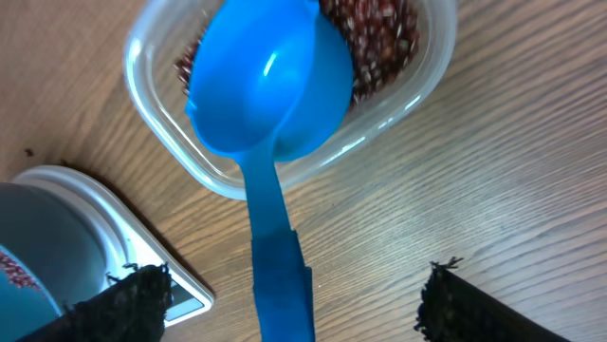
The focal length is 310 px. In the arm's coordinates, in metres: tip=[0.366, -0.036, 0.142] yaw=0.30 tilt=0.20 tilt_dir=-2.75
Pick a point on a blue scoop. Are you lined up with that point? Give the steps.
Blue scoop: pixel (268, 101)
Going straight down, the gripper lands at: (308, 252)
Gap right in the image ≈ -0.042 m
Gap up in the image ≈ 0.031 m
Image right, in the arm's axes = (cos(yaw), sin(yaw)) = (cos(0.30), sin(0.30)) = (0.955, 0.296)
Image up, in the arm's axes = (-sin(yaw), cos(yaw)) = (-0.296, 0.955)
Move = gap right × image right + gap up × image up = -0.042 × (0.955, 0.296) + 0.031 × (-0.296, 0.955) = (-0.049, 0.017) m
Goal = tip + move = (0.366, -0.036) + (-0.049, 0.017) = (0.317, -0.019) m
Distance to move = √((-0.049)² + 0.017²) = 0.052 m
Lined up (within 0.02 m)? 0.052 ≥ 0.02, so no
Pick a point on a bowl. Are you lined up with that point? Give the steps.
Bowl: pixel (172, 20)
Going straight down, the gripper lands at: (308, 252)
Gap right in the image ≈ -0.085 m
Gap up in the image ≈ 0.073 m
Image right, in the arm's axes = (cos(yaw), sin(yaw)) = (cos(0.30), sin(0.30)) = (0.955, 0.296)
Image up, in the arm's axes = (-sin(yaw), cos(yaw)) = (-0.296, 0.955)
Move = gap right × image right + gap up × image up = -0.085 × (0.955, 0.296) + 0.073 × (-0.296, 0.955) = (-0.103, 0.045) m
Goal = tip + move = (0.366, -0.036) + (-0.103, 0.045) = (0.263, 0.009) m
Distance to move = √((-0.103)² + 0.045²) = 0.112 m
Lined up (within 0.02 m)? 0.112 ≥ 0.02, so no
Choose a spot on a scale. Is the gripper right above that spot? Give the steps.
Scale: pixel (129, 243)
Going straight down, the gripper lands at: (308, 252)
Gap right in the image ≈ -0.197 m
Gap up in the image ≈ -0.121 m (as if seen from straight overhead; perspective puts the point's pixel above the landing spot)
Image right, in the arm's axes = (cos(yaw), sin(yaw)) = (cos(0.30), sin(0.30)) = (0.955, 0.296)
Image up, in the arm's axes = (-sin(yaw), cos(yaw)) = (-0.296, 0.955)
Move = gap right × image right + gap up × image up = -0.197 × (0.955, 0.296) + (-0.121) × (-0.296, 0.955) = (-0.152, -0.174) m
Goal = tip + move = (0.366, -0.036) + (-0.152, -0.174) = (0.214, -0.210) m
Distance to move = √((-0.152)² + (-0.174)²) = 0.231 m
Lined up (within 0.02 m)? 0.231 ≥ 0.02, so no
